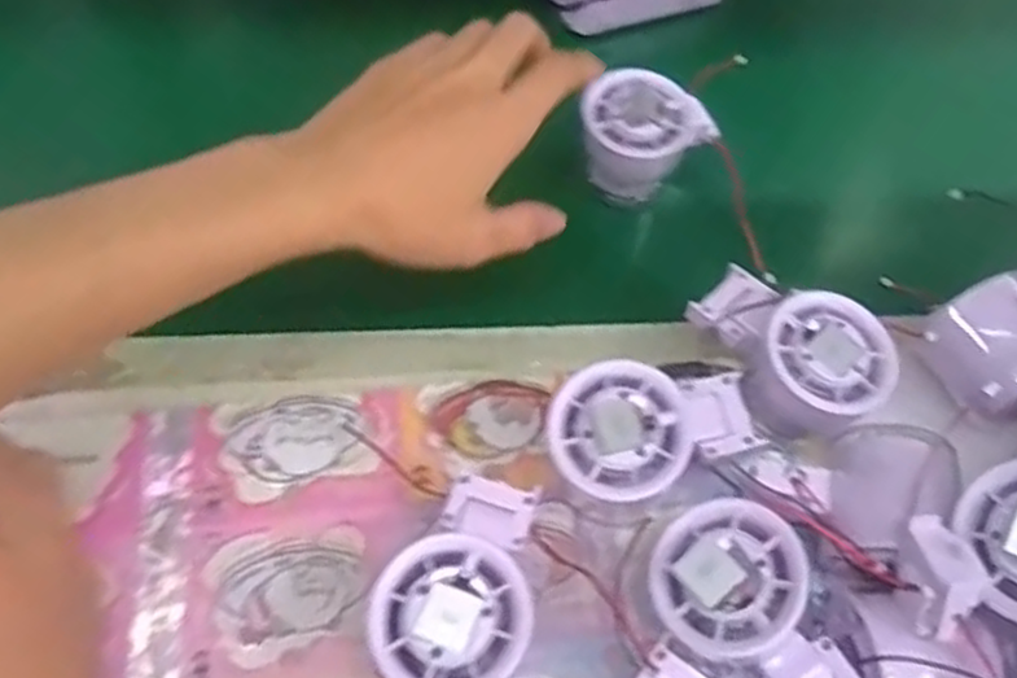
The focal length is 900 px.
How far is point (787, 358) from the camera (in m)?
0.394
